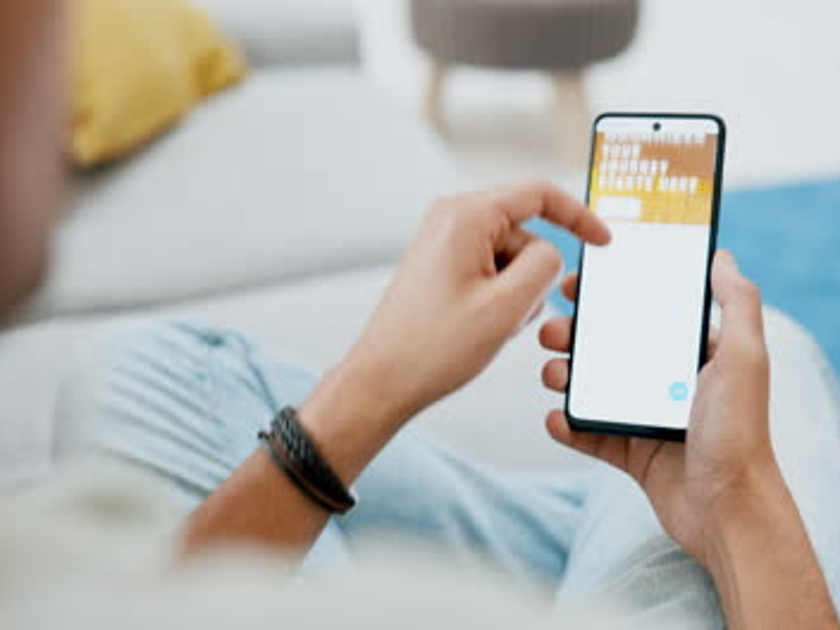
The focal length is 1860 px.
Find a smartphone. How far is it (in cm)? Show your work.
Position in the image: (645, 275)
Opposite edges: (626, 433), (666, 115)
Span in pixels = √((666 − 626)² + (433 − 115)²) = 321 px
Actual span ≈ 15.3 cm
Depth = focal length × actual span / span in pixels = 1860 × 15.3 / 321 = 88.7 cm
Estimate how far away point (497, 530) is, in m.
0.89
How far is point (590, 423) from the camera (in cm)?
86.6
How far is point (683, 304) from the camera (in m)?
0.87
